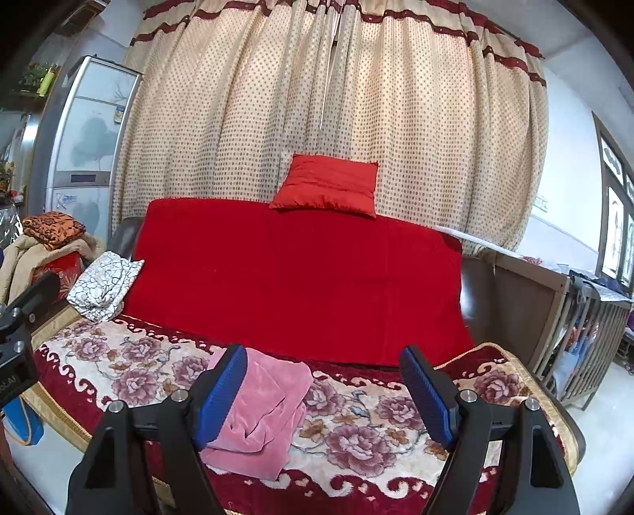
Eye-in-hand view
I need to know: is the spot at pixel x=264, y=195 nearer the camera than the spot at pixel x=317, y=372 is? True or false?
False.
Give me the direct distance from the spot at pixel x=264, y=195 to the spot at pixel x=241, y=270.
About 17.8 in.
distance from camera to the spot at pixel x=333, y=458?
About 14.2 in.
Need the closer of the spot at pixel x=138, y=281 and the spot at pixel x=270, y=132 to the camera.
The spot at pixel x=138, y=281.
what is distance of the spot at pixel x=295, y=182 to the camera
About 37.4 in.
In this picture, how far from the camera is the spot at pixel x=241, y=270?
About 32.5 in.
